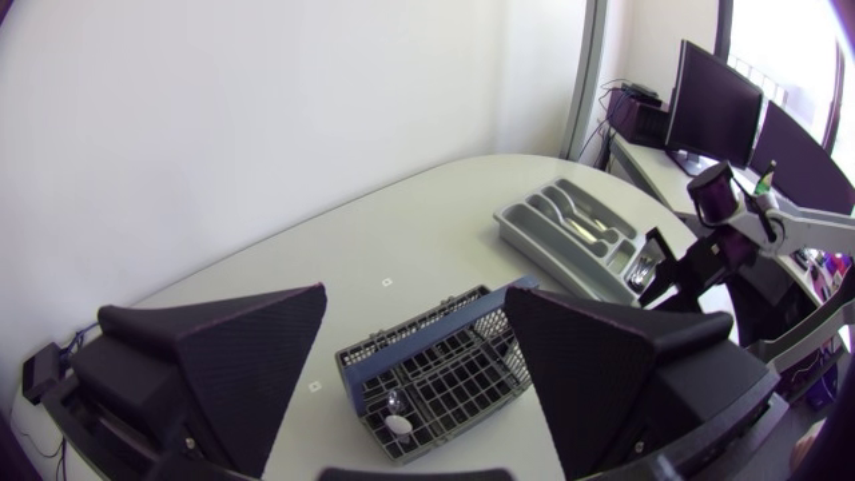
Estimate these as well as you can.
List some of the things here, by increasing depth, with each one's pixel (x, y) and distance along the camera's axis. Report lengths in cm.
1. dishwasher cutlery basket: [456, 364], 31.0 cm
2. gray cutlery tray: [573, 237], 61.5 cm
3. black desktop computer: [640, 120], 100.4 cm

